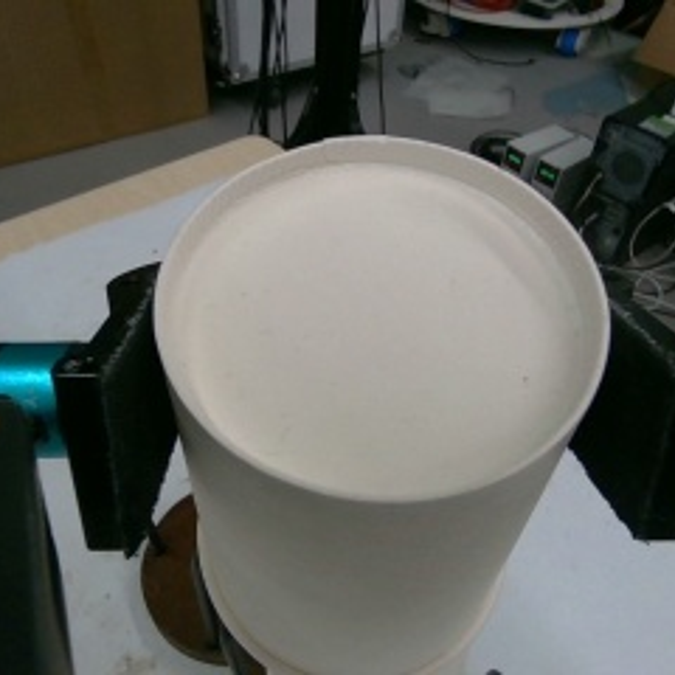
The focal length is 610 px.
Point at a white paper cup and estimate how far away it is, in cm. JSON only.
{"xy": [383, 310], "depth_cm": 8.7}
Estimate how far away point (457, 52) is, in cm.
264.2
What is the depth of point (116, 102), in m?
1.904
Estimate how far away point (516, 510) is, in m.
0.081
